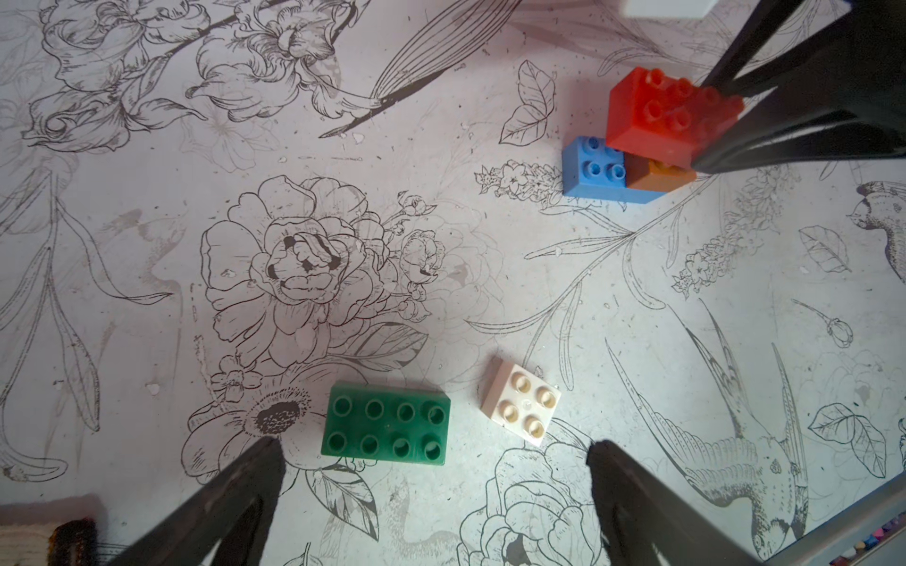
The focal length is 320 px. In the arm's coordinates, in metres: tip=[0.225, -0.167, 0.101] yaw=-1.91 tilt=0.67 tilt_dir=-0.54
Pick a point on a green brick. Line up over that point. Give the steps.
Green brick: pixel (387, 429)
Spot straight below the gripper: (417, 408)
Gap right in the image ≈ -0.016 m
Gap up in the image ≈ -0.010 m
Image right, in the arm's axes = (cos(yaw), sin(yaw)) = (cos(-1.91), sin(-1.91)) = (-0.333, -0.943)
Image up, in the arm's axes = (-sin(yaw), cos(yaw)) = (0.943, -0.333)
Move = gap right · image right + gap up · image up = -0.016 · (-0.333, -0.943) + (-0.010) · (0.943, -0.333) = (-0.004, 0.018) m
New position = tip + move = (0.225, -0.167) + (-0.004, 0.018) = (0.221, -0.149) m
Length of the move = √((-0.004)² + 0.018²) = 0.018 m
Lined up before the move (within 0.02 m)? 0.018 < 0.02, so yes
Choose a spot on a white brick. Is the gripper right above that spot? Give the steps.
White brick: pixel (522, 407)
Spot straight below the gripper: (417, 408)
Gap right in the image ≈ 0.058 m
Gap up in the image ≈ -0.002 m
Image right, in the arm's axes = (cos(yaw), sin(yaw)) = (cos(-1.91), sin(-1.91)) = (-0.333, -0.943)
Image up, in the arm's axes = (-sin(yaw), cos(yaw)) = (0.943, -0.333)
Move = gap right · image right + gap up · image up = 0.058 · (-0.333, -0.943) + (-0.002) · (0.943, -0.333) = (-0.021, -0.054) m
New position = tip + move = (0.225, -0.167) + (-0.021, -0.054) = (0.204, -0.221) m
Length of the move = √((-0.021)² + (-0.054)²) = 0.058 m
Lined up (within 0.02 m)? 0.058 ≥ 0.02, so no
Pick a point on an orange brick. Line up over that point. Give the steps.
Orange brick: pixel (659, 177)
Spot straight below the gripper: (417, 408)
Gap right in the image ≈ 0.143 m
Gap up in the image ≈ 0.123 m
Image right, in the arm's axes = (cos(yaw), sin(yaw)) = (cos(-1.91), sin(-1.91)) = (-0.333, -0.943)
Image up, in the arm's axes = (-sin(yaw), cos(yaw)) = (0.943, -0.333)
Move = gap right · image right + gap up · image up = 0.143 · (-0.333, -0.943) + 0.123 · (0.943, -0.333) = (0.068, -0.176) m
New position = tip + move = (0.225, -0.167) + (0.068, -0.176) = (0.293, -0.343) m
Length of the move = √(0.068² + (-0.176)²) = 0.189 m
Lined up before the move (within 0.02 m)? 0.189 ≥ 0.02, so no
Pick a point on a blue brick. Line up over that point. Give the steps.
Blue brick: pixel (594, 169)
Spot straight below the gripper: (417, 408)
Gap right in the image ≈ 0.111 m
Gap up in the image ≈ 0.133 m
Image right, in the arm's axes = (cos(yaw), sin(yaw)) = (cos(-1.91), sin(-1.91)) = (-0.333, -0.943)
Image up, in the arm's axes = (-sin(yaw), cos(yaw)) = (0.943, -0.333)
Move = gap right · image right + gap up · image up = 0.111 · (-0.333, -0.943) + 0.133 · (0.943, -0.333) = (0.088, -0.149) m
New position = tip + move = (0.225, -0.167) + (0.088, -0.149) = (0.313, -0.316) m
Length of the move = √(0.088² + (-0.149)²) = 0.173 m
Lined up before the move (within 0.02 m)? 0.173 ≥ 0.02, so no
